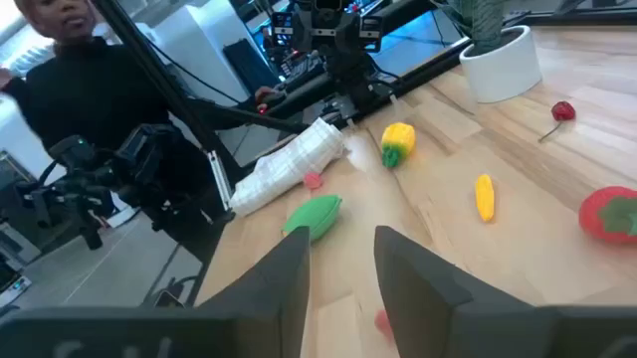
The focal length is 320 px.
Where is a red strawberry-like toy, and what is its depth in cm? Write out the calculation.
Pixel: (609, 208)
Edge pixels: (608, 187), (608, 241)
Size in pixels = 241 - 187 = 54 px
Actual size ≈ 3.7 cm
Distance = focal length · actual size / size in pixels = 320 · 3.7 / 54 = 21.9 cm
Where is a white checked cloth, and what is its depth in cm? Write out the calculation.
Pixel: (309, 153)
Edge pixels: (230, 206), (339, 131)
Size in pixels = √((339 - 230)² + (206 - 131)²) = 132 px
Actual size ≈ 25.1 cm
Distance = focal length · actual size / size in pixels = 320 · 25.1 / 132 = 60.8 cm
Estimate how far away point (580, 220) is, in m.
0.233
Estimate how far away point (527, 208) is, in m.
0.292
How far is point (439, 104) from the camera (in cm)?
57.9
